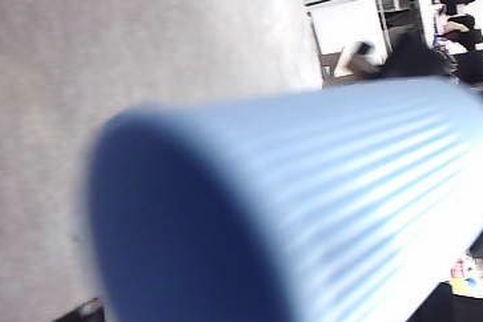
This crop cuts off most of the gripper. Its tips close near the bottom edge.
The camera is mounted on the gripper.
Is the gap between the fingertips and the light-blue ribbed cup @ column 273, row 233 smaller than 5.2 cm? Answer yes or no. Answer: Yes
